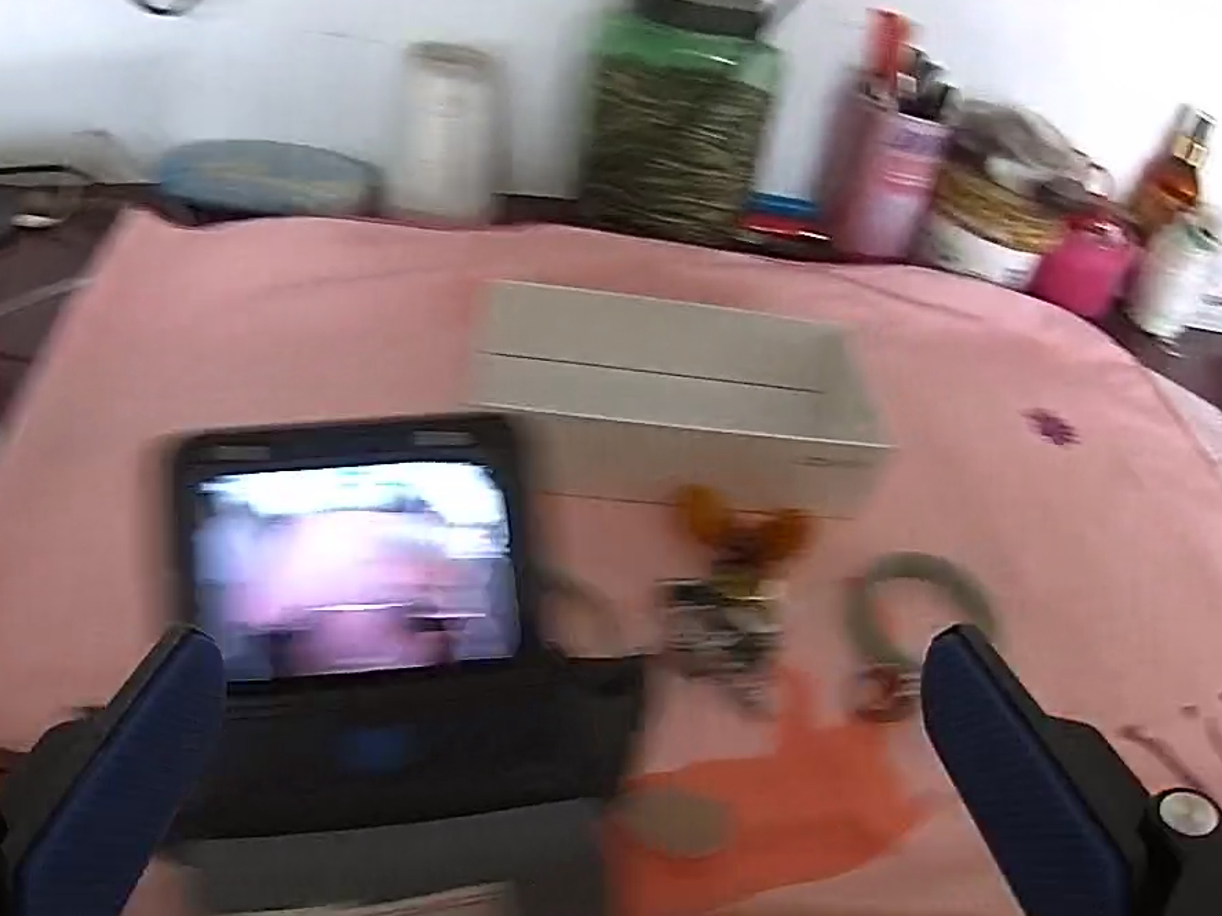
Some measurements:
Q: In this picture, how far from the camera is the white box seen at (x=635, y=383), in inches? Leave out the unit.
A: 17.1
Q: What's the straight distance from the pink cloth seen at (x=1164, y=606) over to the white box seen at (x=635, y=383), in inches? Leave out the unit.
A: 12.2
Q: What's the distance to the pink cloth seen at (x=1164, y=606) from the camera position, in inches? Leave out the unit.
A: 13.8
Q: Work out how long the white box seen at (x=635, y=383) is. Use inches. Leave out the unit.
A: 7.8
